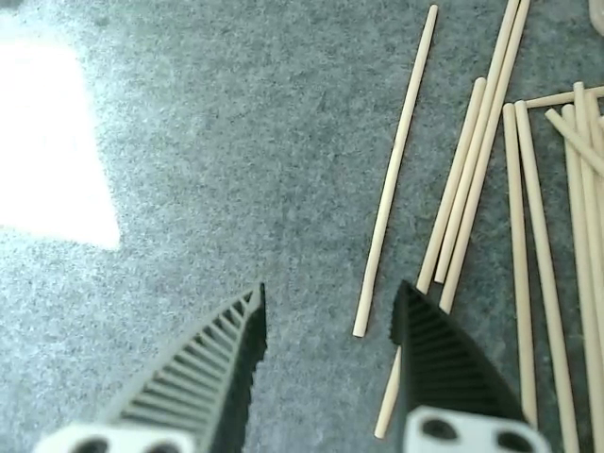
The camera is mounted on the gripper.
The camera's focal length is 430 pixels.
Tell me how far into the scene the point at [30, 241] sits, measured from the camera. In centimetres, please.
25.7 centimetres.
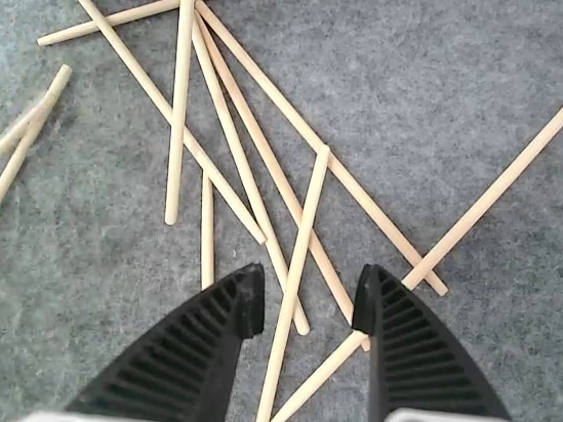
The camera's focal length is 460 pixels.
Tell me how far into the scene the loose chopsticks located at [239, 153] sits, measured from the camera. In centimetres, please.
22.3 centimetres.
